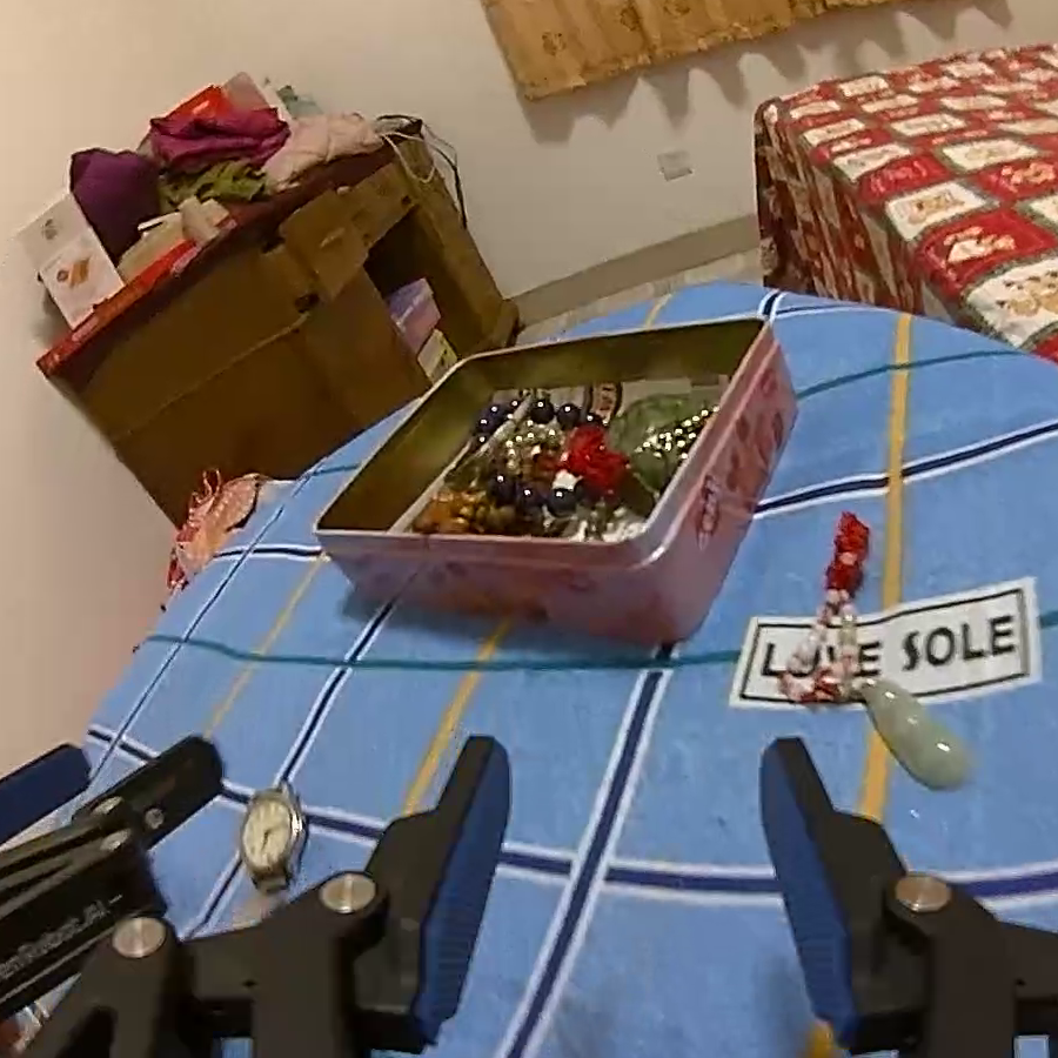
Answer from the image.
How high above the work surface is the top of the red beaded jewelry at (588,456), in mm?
It reaches 27 mm.
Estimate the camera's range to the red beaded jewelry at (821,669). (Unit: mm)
Close to 221 mm.
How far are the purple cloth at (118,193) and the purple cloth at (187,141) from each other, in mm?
approx 245 mm
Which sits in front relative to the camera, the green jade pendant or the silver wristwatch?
the green jade pendant
